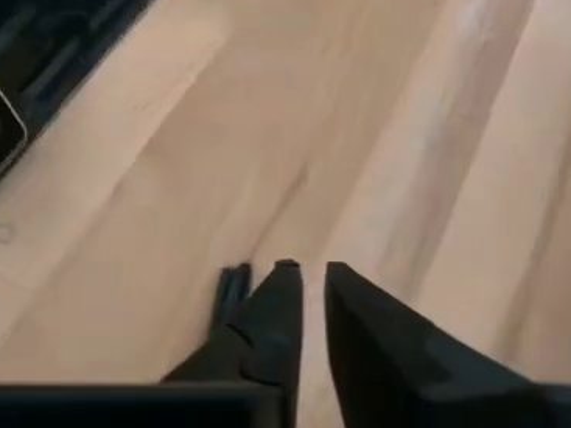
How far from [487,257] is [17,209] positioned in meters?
0.208

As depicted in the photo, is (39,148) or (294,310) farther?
(39,148)

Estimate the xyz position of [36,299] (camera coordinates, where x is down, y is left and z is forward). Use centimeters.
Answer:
(3.4, 9.9, 19.7)

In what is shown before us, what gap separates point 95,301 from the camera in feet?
0.658

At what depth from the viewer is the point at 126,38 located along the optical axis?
246 mm

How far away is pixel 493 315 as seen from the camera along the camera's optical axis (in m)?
0.226

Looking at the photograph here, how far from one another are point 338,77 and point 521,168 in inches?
4.02

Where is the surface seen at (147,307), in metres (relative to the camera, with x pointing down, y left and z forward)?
(0.037, 0.056, 0.203)

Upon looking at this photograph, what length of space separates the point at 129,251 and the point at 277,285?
13.4 centimetres

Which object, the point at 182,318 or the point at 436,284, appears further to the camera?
the point at 436,284

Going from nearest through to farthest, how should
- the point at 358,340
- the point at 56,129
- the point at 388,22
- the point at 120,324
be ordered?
the point at 358,340, the point at 120,324, the point at 56,129, the point at 388,22

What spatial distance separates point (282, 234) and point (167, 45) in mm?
112

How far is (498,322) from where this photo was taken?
225 millimetres

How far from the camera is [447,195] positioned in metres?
0.244

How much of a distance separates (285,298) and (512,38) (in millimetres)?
264

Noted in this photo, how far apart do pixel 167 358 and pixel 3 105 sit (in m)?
0.116

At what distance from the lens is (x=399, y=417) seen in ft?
0.209

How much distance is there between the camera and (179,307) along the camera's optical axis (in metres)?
0.205

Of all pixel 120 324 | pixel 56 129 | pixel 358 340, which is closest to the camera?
pixel 358 340

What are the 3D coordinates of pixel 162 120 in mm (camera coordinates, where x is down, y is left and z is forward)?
(-44, 58, 233)

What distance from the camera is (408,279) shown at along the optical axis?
0.226 m

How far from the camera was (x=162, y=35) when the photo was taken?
250 millimetres
